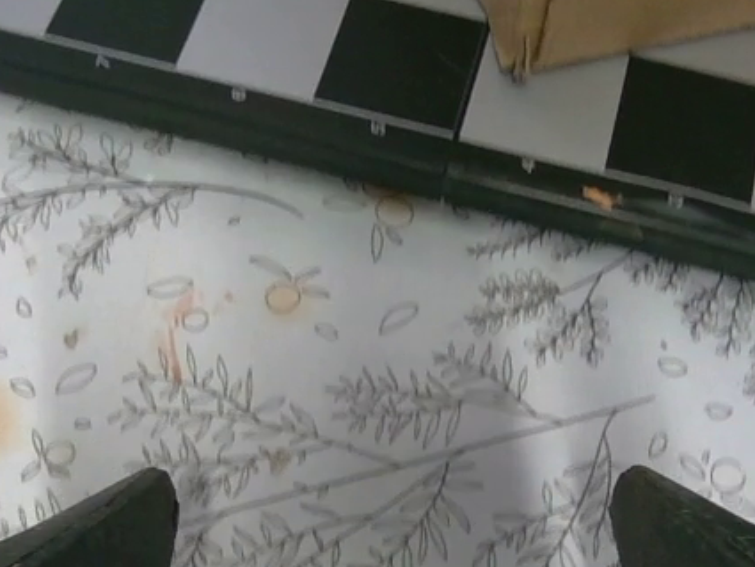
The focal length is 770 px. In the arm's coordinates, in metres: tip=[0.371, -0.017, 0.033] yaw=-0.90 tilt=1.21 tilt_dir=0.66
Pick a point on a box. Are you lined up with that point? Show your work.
Box: at (574, 7)
Going straight down, the gripper lands at: (392, 513)
Error right in the picture ≈ 0.041 m
Error up in the picture ≈ 0.105 m
Picture right, in the arm's axes = (cos(yaw), sin(yaw)) = (cos(-0.90), sin(-0.90)) = (0.622, -0.783)
Picture up, in the arm's axes = (-sin(yaw), cos(yaw)) = (0.783, 0.622)
Move = error right · picture right + error up · picture up = 0.041 · (0.622, -0.783) + 0.105 · (0.783, 0.622) = (0.108, 0.033) m
New position = tip + move = (0.371, -0.017) + (0.108, 0.033) = (0.479, 0.016) m
Length of the move = √(0.108² + 0.033²) = 0.113 m
Lined up (within 0.02 m)? 0.113 ≥ 0.02, so no
